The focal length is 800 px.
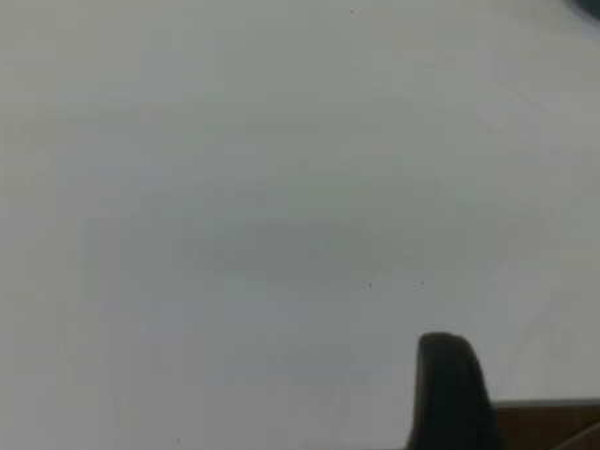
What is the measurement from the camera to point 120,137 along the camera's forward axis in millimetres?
529

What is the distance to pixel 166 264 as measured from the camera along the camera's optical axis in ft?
1.617

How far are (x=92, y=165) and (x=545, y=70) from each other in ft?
1.020

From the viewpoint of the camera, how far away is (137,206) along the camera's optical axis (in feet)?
1.669

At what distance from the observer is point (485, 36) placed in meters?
0.561

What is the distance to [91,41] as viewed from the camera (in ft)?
1.838

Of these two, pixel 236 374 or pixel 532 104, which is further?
pixel 532 104

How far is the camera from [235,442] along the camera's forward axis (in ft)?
1.478

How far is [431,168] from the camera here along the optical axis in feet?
1.702

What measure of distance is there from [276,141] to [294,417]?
0.180m

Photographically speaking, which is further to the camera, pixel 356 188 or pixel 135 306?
pixel 356 188

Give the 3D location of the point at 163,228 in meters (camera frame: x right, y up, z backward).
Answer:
(-0.085, -0.002, -0.503)

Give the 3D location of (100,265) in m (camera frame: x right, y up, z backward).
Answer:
(-0.121, -0.025, -0.493)

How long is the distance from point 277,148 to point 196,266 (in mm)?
96

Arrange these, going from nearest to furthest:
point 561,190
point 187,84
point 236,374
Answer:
point 236,374, point 561,190, point 187,84

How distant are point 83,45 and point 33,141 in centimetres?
8.0

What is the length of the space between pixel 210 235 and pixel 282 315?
0.069 m

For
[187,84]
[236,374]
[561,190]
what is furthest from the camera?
[187,84]

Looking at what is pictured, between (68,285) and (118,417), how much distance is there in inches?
3.41

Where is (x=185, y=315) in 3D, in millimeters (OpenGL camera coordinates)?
(-68, -54, -480)

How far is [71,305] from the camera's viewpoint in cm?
48.3

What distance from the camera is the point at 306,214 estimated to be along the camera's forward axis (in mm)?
506

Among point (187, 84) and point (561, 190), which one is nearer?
point (561, 190)
